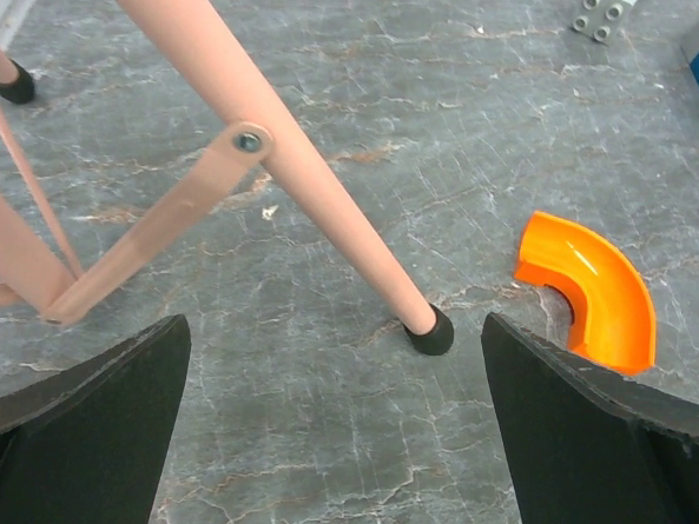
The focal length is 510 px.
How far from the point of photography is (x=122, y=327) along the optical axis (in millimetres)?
236

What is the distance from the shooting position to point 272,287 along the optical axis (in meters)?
0.250

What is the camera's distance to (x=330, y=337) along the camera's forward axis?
0.240 meters

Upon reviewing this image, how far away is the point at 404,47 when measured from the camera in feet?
1.116

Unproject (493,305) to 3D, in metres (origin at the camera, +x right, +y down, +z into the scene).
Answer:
(0.071, 0.022, 0.253)

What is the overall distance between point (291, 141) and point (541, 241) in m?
0.179

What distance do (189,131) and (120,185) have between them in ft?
0.166

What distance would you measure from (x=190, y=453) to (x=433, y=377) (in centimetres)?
11.1

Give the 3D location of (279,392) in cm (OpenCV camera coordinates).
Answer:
(-3.1, 5.8, 22.6)

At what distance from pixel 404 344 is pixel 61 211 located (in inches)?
7.47

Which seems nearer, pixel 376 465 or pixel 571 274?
pixel 376 465

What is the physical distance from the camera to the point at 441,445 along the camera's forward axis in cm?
21.9

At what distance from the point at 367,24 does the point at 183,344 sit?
0.284 meters

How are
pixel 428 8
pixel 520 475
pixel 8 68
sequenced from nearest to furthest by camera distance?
1. pixel 520 475
2. pixel 8 68
3. pixel 428 8

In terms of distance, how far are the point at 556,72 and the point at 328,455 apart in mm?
281

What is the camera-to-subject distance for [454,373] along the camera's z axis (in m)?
0.235

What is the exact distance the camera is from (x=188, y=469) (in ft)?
0.684

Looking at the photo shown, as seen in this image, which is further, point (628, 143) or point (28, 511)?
point (628, 143)

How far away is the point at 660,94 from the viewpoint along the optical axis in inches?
13.12

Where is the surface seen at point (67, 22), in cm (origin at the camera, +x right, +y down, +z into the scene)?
(-18.7, -15.8, 33.3)

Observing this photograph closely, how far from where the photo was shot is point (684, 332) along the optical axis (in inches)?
9.92

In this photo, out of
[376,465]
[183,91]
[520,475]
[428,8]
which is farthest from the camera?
[428,8]
